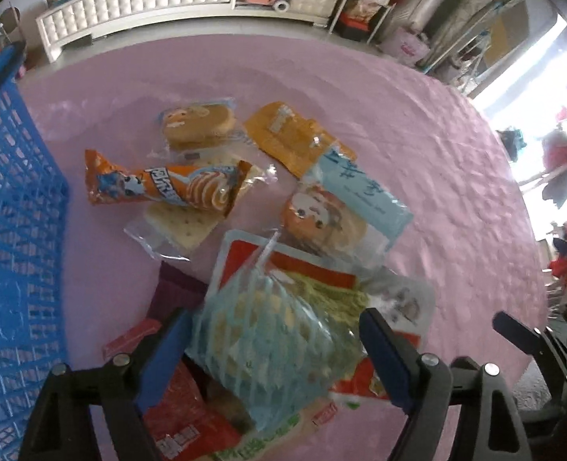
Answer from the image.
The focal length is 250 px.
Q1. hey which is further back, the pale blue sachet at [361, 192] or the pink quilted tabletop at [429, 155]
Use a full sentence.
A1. Of the pale blue sachet at [361, 192] and the pink quilted tabletop at [429, 155], the more distant from the viewpoint is the pink quilted tabletop.

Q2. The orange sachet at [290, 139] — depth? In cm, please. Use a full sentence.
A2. The camera sees the orange sachet at [290, 139] at a depth of 18.3 cm.

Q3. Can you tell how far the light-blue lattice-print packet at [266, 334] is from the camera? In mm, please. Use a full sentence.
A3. Looking through the camera, the light-blue lattice-print packet at [266, 334] is about 98 mm away.

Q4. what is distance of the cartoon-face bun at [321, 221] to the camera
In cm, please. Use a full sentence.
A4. Measured from the camera, the cartoon-face bun at [321, 221] is 13.5 cm away.

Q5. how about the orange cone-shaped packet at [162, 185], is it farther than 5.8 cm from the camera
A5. yes

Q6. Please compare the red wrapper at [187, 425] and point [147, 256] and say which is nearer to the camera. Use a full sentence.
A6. Of the red wrapper at [187, 425] and point [147, 256], the camera is closer to the red wrapper at [187, 425].

